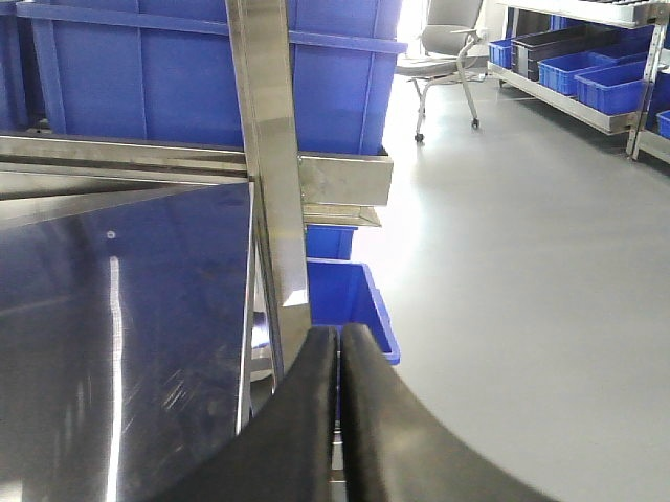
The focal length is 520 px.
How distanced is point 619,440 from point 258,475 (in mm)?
1362

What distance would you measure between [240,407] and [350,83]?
1.595ft

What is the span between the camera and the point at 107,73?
648mm

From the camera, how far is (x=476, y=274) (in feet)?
6.011

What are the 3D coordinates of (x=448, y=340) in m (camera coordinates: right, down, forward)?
(0.334, 0.313, 1.519)

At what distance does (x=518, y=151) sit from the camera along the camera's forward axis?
2.985m

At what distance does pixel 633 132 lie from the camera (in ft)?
9.074

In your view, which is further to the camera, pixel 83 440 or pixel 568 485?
pixel 568 485

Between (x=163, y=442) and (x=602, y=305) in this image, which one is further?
(x=602, y=305)

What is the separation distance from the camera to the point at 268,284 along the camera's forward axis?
2.247 ft

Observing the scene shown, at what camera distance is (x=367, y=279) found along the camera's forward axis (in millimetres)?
1153

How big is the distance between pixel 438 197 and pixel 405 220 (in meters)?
0.293

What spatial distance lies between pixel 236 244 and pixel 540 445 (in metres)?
1.005

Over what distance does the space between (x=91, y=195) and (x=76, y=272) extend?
0.189m

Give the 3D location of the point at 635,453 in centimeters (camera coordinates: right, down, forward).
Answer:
(66.1, 48.3, 114.3)

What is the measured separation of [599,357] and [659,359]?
0.154 meters

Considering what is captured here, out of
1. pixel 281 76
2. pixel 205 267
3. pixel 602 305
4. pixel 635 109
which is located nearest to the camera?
pixel 205 267

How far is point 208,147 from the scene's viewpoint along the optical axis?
651 millimetres

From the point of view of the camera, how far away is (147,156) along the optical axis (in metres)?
0.645

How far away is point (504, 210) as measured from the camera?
2.294m

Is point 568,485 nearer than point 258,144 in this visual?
No

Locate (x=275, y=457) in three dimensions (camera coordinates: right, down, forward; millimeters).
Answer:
(-8, 29, 68)

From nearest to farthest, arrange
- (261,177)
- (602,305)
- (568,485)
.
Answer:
1. (261,177)
2. (568,485)
3. (602,305)
